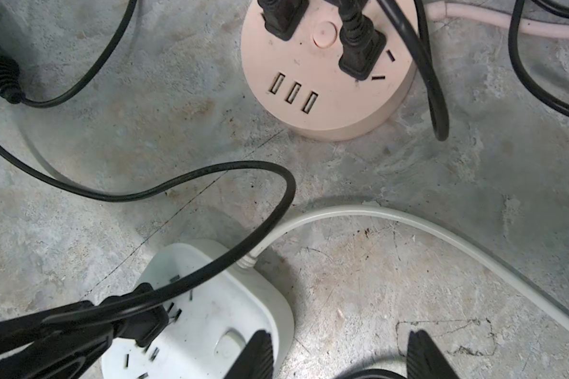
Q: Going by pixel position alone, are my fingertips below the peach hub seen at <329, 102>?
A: Yes
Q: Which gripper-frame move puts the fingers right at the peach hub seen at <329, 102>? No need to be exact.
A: Left: 0 inches; up: 1 inch; forward: 5 inches
